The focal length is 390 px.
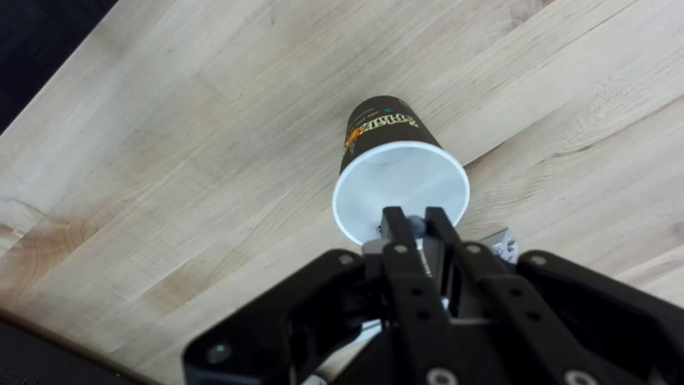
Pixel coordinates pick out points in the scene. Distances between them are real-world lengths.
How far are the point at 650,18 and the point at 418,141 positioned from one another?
22.6 centimetres

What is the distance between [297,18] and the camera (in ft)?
0.94

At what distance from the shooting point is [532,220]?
0.41 metres

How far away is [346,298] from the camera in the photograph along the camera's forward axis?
119 mm

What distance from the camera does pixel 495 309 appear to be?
9.5cm

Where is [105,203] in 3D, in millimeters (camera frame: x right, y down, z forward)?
(-227, 9, 372)

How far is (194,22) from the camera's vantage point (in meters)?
0.28

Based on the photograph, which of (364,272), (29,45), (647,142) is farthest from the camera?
(29,45)

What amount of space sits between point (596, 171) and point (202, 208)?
38.3cm

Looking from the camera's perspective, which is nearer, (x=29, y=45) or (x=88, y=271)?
(x=88, y=271)

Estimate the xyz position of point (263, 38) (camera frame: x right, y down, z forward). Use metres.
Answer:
(-0.060, -0.116, 0.293)

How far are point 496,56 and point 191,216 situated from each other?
31.0 cm

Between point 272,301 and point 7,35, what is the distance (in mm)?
1457

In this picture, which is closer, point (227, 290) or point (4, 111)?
point (227, 290)

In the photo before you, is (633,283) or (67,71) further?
(633,283)

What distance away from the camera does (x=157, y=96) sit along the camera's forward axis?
12.40 inches

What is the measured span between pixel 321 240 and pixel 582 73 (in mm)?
278

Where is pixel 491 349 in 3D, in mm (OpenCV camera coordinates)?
(33, 35, 87)

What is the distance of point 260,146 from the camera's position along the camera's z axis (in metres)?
0.34

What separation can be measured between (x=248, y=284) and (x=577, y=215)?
1.190 feet

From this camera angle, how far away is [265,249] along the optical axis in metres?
0.42

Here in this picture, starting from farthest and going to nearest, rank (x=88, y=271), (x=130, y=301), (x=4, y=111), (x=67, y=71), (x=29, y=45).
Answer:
(x=4, y=111) → (x=29, y=45) → (x=130, y=301) → (x=88, y=271) → (x=67, y=71)

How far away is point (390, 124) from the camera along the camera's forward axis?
10.18 inches
